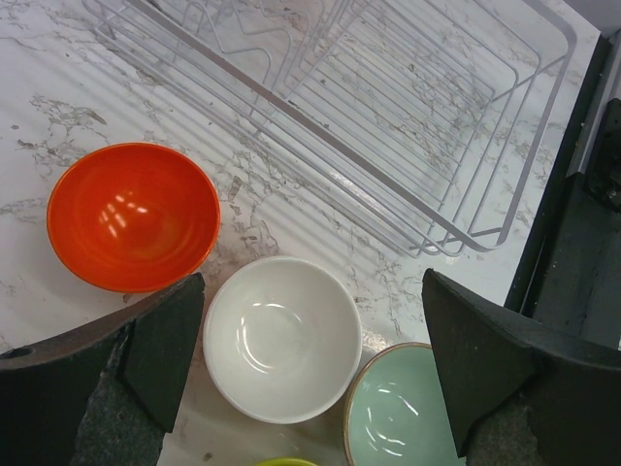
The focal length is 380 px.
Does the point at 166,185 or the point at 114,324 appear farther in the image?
the point at 166,185

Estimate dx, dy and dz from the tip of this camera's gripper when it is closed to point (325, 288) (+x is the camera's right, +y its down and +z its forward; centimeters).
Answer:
(0.9, 2.4, 15.2)

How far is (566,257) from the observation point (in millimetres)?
451

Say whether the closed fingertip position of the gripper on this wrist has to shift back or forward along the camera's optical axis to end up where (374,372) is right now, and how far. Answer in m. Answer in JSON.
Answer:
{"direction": "forward", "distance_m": 0.138}

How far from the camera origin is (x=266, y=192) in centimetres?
36.3

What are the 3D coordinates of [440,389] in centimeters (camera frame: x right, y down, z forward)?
(10.1, 12.7, 30.9)

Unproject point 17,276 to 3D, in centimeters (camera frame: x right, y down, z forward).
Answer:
(-22.4, 3.1, 28.2)

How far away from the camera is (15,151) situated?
0.31 meters

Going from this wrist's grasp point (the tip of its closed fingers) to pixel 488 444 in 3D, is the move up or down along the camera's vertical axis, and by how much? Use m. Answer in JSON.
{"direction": "down", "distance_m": 0.033}

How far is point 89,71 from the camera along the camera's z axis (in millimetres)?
348

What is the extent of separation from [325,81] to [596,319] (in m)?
0.41

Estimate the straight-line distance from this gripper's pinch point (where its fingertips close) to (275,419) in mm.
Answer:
150

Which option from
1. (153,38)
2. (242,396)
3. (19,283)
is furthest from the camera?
(153,38)

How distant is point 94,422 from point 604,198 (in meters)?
0.60

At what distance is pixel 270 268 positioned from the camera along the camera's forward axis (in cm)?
29.1

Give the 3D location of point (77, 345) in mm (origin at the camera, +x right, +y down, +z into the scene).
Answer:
(-52, 24, 81)

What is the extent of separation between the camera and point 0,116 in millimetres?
313

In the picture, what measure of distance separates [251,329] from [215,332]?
44mm

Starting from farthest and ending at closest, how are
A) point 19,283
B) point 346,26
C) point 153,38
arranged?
point 346,26
point 153,38
point 19,283

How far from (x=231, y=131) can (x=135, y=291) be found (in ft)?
0.61

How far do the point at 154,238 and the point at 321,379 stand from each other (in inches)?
6.60

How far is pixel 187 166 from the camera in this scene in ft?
0.95

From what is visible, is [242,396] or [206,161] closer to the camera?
[242,396]

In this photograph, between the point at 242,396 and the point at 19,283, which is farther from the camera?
the point at 19,283

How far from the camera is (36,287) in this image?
28.3 cm

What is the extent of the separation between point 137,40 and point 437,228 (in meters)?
0.36

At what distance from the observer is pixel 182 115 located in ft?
1.19
